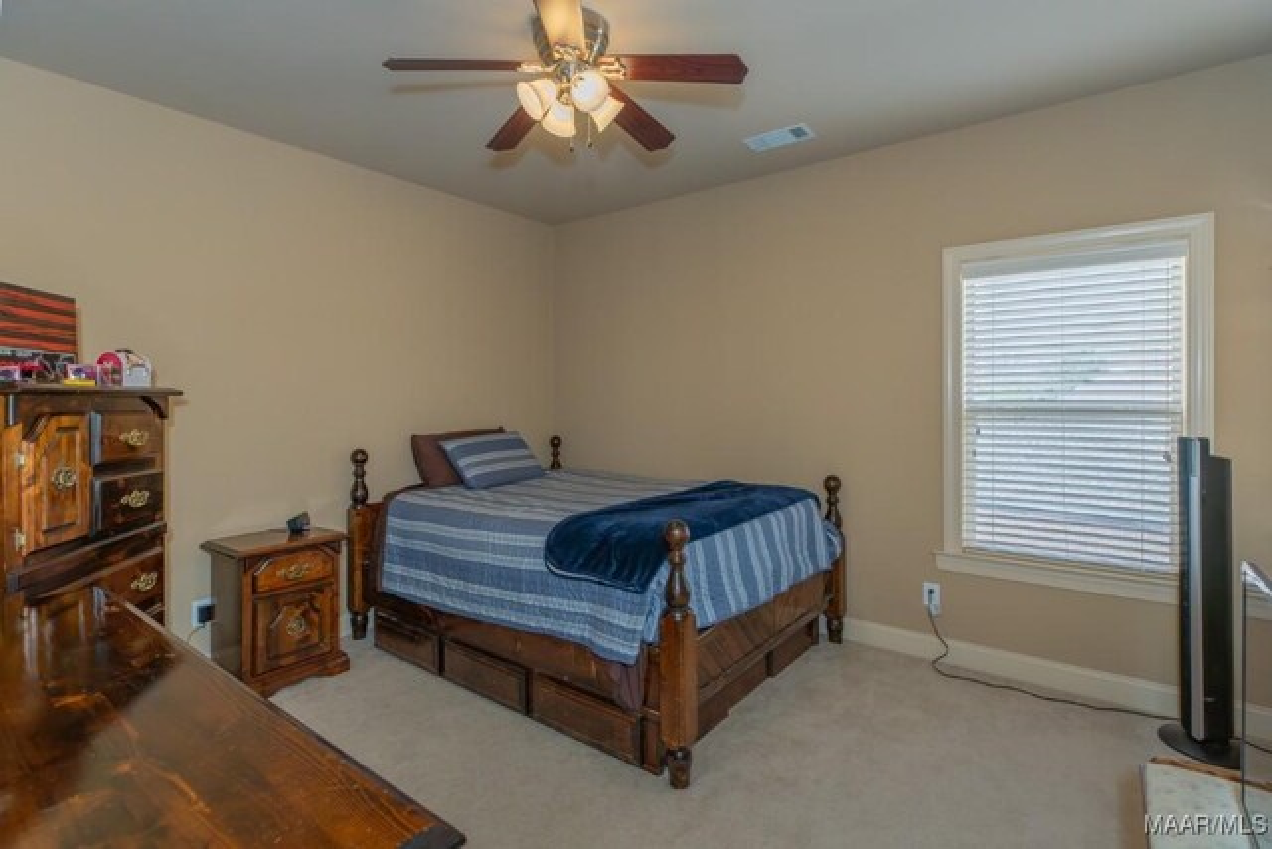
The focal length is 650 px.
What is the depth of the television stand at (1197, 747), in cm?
228.3
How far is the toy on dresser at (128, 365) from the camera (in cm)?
230.5
